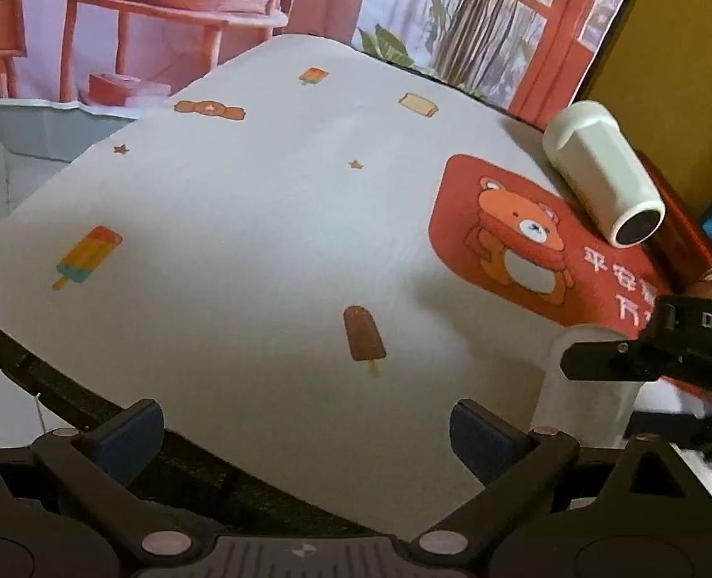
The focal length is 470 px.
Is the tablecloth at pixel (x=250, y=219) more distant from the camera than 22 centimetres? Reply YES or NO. YES
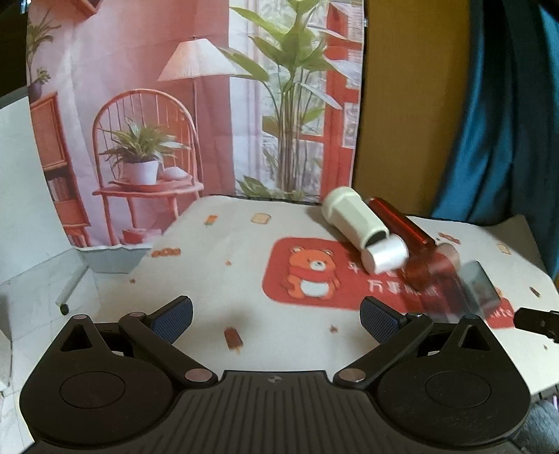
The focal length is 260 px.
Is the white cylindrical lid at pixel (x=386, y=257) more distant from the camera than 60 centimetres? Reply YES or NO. NO
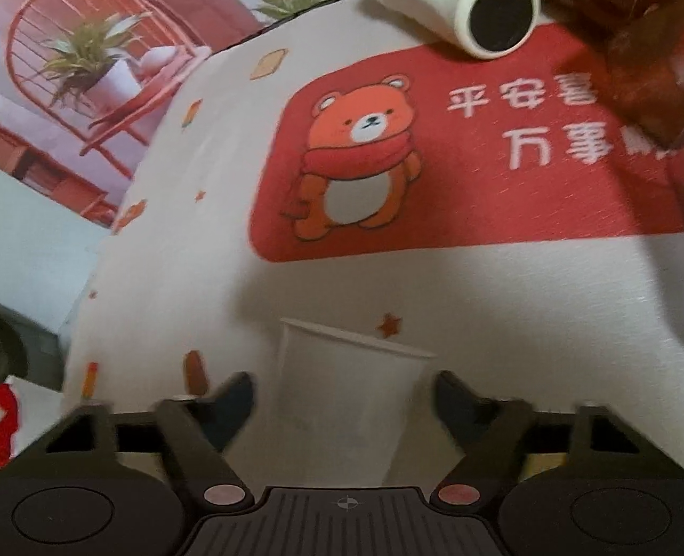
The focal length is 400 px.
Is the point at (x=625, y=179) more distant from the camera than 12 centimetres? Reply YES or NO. YES
